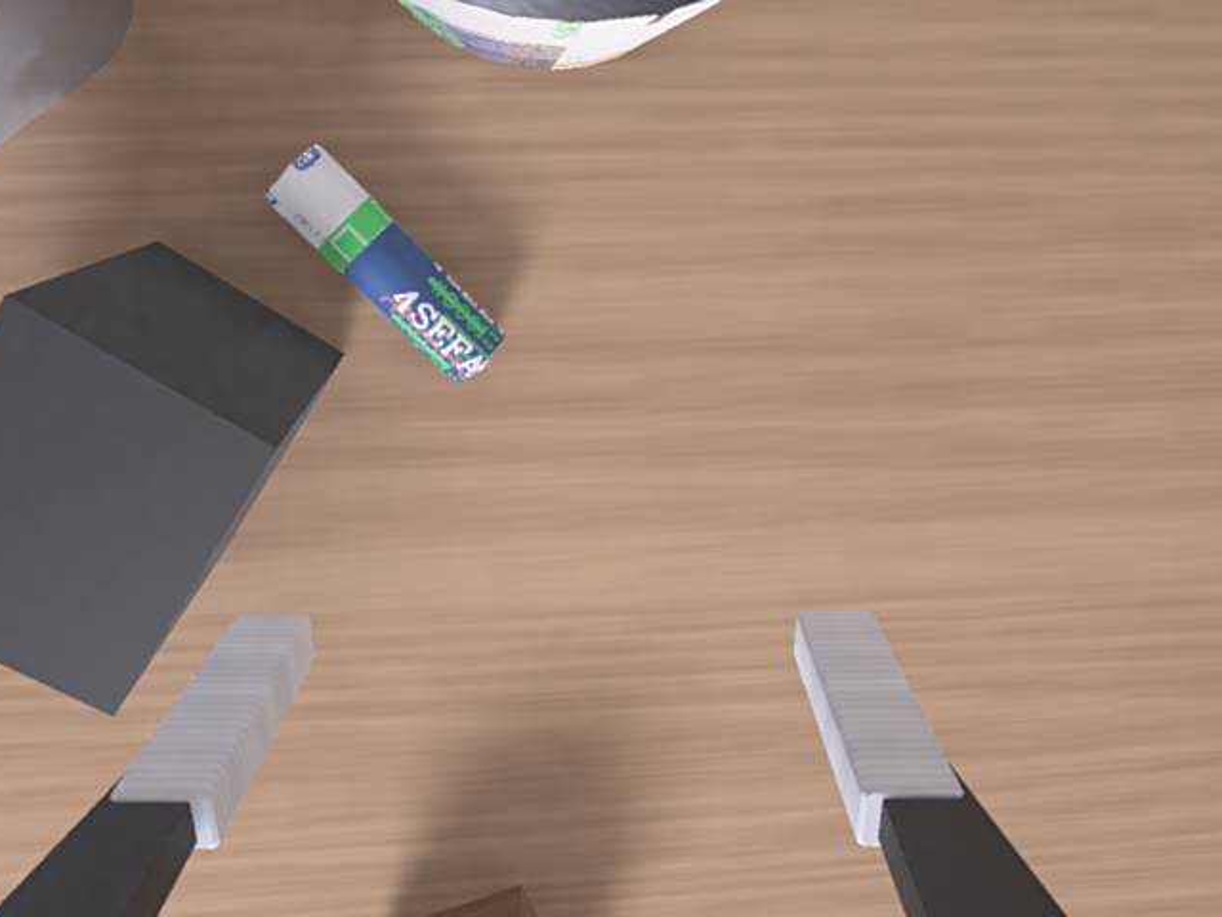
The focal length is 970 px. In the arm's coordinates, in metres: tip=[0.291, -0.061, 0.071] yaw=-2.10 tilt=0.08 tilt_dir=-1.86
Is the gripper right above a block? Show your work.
Block: at (96, 469)
Spot straight below the gripper: (541, 455)
Error right in the image ≈ -0.066 m
Error up in the image ≈ 0.022 m
Image right, in the arm's axes = (cos(yaw), sin(yaw)) = (cos(-2.10), sin(-2.10)) = (-0.505, -0.863)
Image up, in the arm's axes = (-sin(yaw), cos(yaw)) = (0.863, -0.505)
Move = error right * image right + error up * image up = -0.066 * (-0.505, -0.863) + 0.022 * (0.863, -0.505) = (0.052, 0.046) m
Target = tip + move = (0.291, -0.061) + (0.052, 0.046) = (0.343, -0.015) m
Distance to move = sqrt(0.052^2 + 0.046^2) = 0.069 m
Lined up (within 0.02 m)? 0.069 >= 0.02, so no
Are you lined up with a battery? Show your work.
Battery: at (384, 264)
Spot straight below the gripper: (541, 455)
Error right in the image ≈ -0.028 m
Error up in the image ≈ 0.045 m
Image right, in the arm's axes = (cos(yaw), sin(yaw)) = (cos(-2.10), sin(-2.10)) = (-0.505, -0.863)
Image up, in the arm's axes = (-sin(yaw), cos(yaw)) = (0.863, -0.505)
Move = error right * image right + error up * image up = -0.028 * (-0.505, -0.863) + 0.045 * (0.863, -0.505) = (0.053, 0.001) m
Target = tip + move = (0.291, -0.061) + (0.053, 0.001) = (0.344, -0.060) m
Distance to move = sqrt(0.053^2 + 0.001^2) = 0.053 m
Lined up (within 0.02 m)? 0.053 >= 0.02, so no
